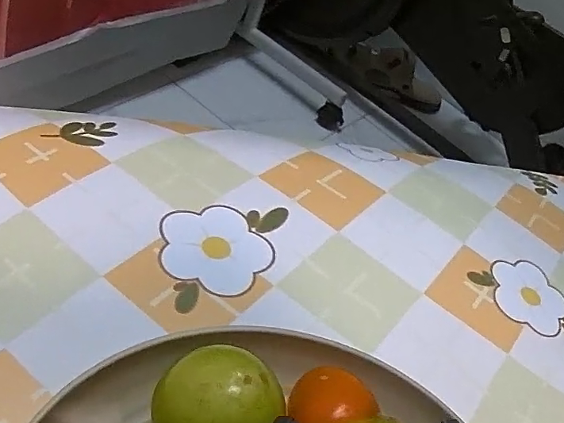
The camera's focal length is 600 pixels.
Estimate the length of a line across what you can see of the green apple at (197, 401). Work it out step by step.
Physical size ≈ 4.4 cm
Opposite edges: (151, 405), (284, 395)
Size in the image = √((284 − 151)² + (405 − 395)²) = 133 px
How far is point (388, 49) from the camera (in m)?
1.279
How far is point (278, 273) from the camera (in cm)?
28.1
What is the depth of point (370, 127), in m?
1.244
